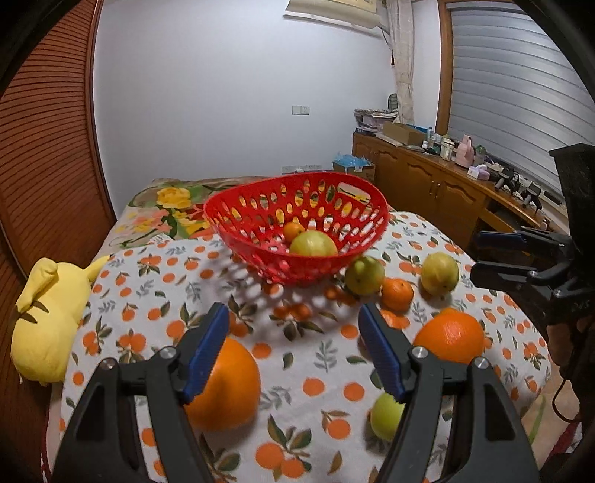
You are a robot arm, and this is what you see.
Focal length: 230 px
the yellow-green fruit near column 313, row 243–the large orange near column 223, row 386 distance:
19.5 centimetres
the wooden sideboard near column 446, row 193–pixel column 440, row 174 distance:
13.5 centimetres
pixel column 169, row 208–pixel column 114, row 220 distance:
38.1 centimetres
pixel column 413, row 230–pixel column 408, row 280 distance:
16.7 centimetres
